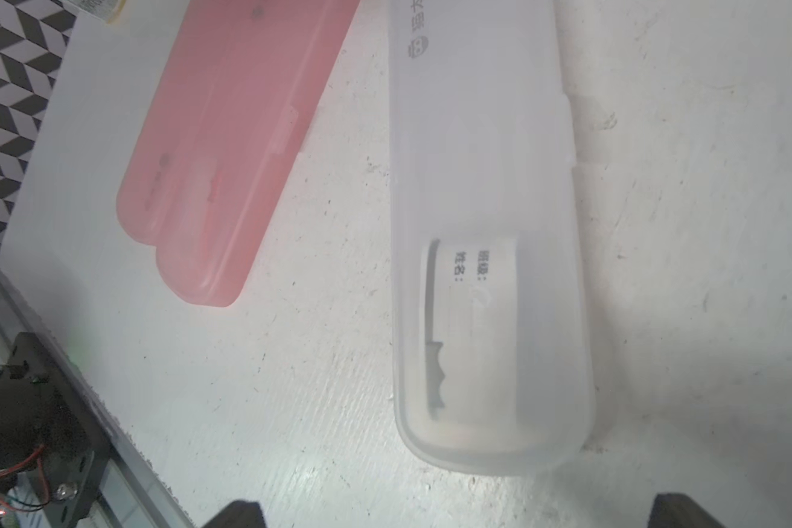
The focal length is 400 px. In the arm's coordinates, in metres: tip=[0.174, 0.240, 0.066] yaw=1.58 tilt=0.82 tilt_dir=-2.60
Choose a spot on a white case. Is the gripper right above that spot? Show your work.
White case: pixel (494, 388)
Going straight down, the gripper lands at: (501, 468)
Gap right in the image ≈ -0.002 m
Gap up in the image ≈ 0.024 m
Image right, in the arm's axes = (cos(yaw), sin(yaw)) = (cos(1.58), sin(1.58)) = (-0.009, 1.000)
Image up, in the arm's axes = (-sin(yaw), cos(yaw)) = (-1.000, -0.009)
Move = gap right * image right + gap up * image up = -0.002 * (-0.009, 1.000) + 0.024 * (-1.000, -0.009) = (-0.024, -0.002) m
Target = tip + move = (0.174, 0.240) + (-0.024, -0.002) = (0.150, 0.238) m
Distance to move = sqrt((-0.024)^2 + (-0.002)^2) = 0.024 m
Lined up (within 0.02 m)? 0.024 >= 0.02, so no
